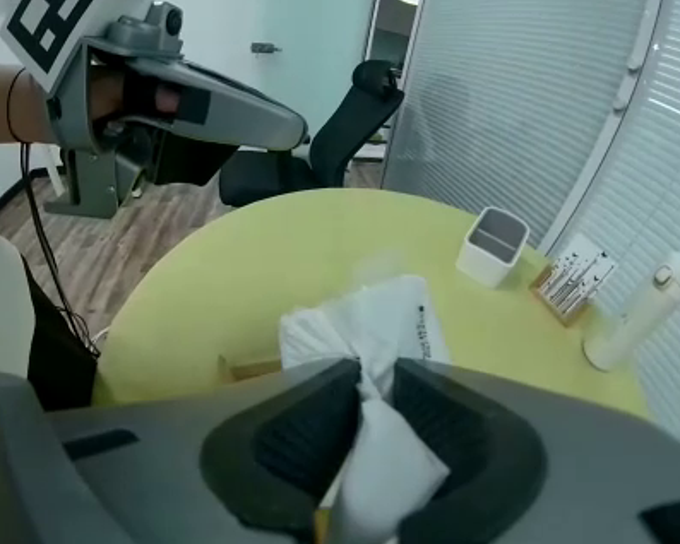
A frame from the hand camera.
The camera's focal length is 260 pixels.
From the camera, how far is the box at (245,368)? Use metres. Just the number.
0.217
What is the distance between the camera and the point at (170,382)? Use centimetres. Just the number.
25.4
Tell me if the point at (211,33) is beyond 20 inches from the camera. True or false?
true
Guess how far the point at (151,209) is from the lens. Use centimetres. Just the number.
164.1
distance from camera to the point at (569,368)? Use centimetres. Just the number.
28.5
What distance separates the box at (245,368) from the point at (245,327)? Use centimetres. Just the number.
10.6
